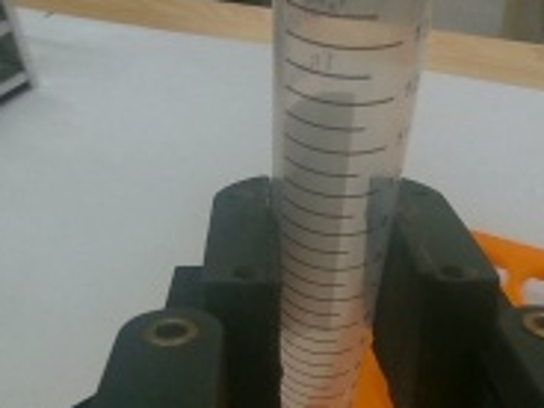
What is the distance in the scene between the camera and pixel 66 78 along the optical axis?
1.272 feet

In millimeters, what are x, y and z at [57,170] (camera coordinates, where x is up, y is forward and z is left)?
(16, 312, 103)

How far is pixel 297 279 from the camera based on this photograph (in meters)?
0.088

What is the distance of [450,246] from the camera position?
82 millimetres

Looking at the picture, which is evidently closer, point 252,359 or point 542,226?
point 252,359

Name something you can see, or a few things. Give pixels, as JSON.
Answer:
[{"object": "clear tube", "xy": [341, 137]}]

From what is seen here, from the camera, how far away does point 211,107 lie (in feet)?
1.153

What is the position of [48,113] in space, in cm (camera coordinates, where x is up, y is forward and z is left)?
(4.9, 35.5, 12.2)

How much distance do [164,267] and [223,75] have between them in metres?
0.161

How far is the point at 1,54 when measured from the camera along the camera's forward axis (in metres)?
0.365

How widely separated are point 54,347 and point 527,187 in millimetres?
203

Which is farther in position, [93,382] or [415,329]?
[93,382]

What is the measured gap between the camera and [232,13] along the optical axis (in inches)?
20.05

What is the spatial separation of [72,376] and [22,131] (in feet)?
0.566

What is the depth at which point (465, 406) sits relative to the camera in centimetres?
8.2

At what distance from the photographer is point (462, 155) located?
30.2 cm

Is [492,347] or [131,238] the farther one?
[131,238]

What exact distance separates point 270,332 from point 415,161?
0.235 m
